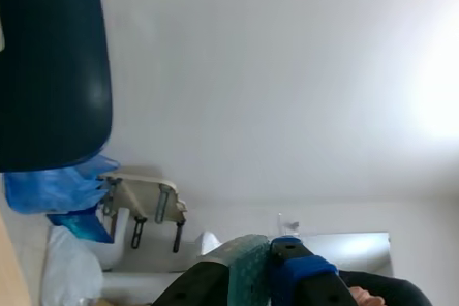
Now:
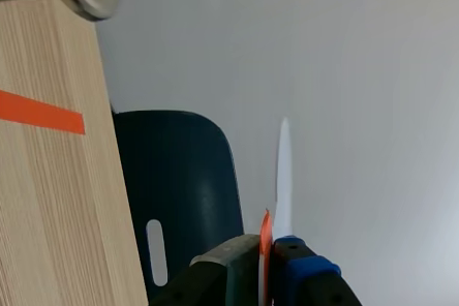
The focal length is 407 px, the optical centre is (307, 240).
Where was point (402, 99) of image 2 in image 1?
out of view
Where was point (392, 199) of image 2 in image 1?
[313, 27]
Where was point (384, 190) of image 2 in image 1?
[304, 15]
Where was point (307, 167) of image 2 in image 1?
out of view
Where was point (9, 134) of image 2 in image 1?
out of view
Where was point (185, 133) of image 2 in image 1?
out of view
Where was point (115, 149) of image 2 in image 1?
out of view
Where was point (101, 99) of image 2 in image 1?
out of view
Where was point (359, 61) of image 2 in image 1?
out of view
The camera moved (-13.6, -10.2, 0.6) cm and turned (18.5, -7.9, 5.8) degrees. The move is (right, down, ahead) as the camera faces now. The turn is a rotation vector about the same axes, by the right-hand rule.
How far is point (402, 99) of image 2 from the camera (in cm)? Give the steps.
In image 1: out of view, so can't triangulate
Estimated depth: about 110.2 cm
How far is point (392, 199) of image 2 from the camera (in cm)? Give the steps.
In image 1: (313, 27)
Lens distortion: small
With the camera's turn undone = (313, 27) rotated by (-18.5, 7.9, -5.8) degrees = (353, 171)
Disparity in x = 353 - 392 = -39 px
Pixels from centre = 353 - 307 = 46 px
Depth = (focal length * move right - pixels from centre * move ahead) / disparity = (407 * (-13.6) - 46 * 0.6) / (-39) = (-5535.2 - 27.6) / (-39) = -5562.8 / (-39) = 142.6 cm
